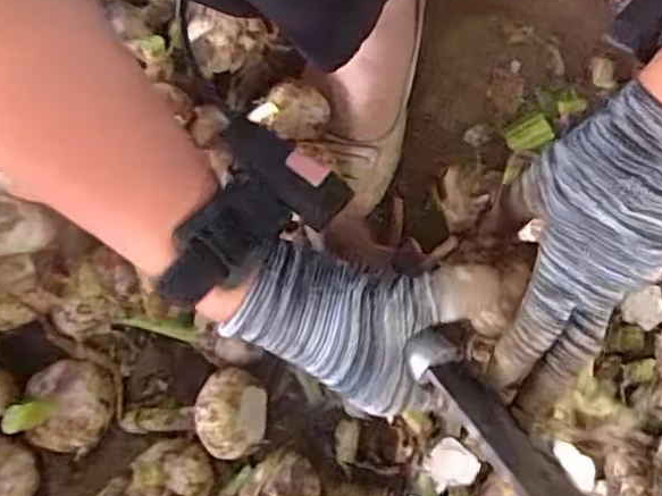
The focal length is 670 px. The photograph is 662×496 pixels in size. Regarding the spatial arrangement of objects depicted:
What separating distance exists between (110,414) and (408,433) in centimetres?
22.1

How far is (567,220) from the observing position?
294 millimetres

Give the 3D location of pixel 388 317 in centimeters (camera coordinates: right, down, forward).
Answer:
(2.9, 3.1, 31.0)

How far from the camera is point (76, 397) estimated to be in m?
0.53

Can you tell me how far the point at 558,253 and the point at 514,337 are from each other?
0.149 ft

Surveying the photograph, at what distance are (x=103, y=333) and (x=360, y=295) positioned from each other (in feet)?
0.98

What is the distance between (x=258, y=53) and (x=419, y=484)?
1.101ft

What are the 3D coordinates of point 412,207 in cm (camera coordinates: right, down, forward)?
(7.0, -3.5, 54.0)

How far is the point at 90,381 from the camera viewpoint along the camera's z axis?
0.54 m

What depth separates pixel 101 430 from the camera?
1.757 ft

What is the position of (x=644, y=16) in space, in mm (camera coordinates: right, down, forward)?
(159, -117, 308)

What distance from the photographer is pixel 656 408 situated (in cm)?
47.0

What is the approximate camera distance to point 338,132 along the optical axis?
0.51 meters

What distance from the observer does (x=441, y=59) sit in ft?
1.84

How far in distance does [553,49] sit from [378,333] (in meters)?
0.35

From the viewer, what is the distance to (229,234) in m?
0.31

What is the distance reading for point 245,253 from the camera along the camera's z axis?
1.011 feet

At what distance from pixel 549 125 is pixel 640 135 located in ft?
0.82
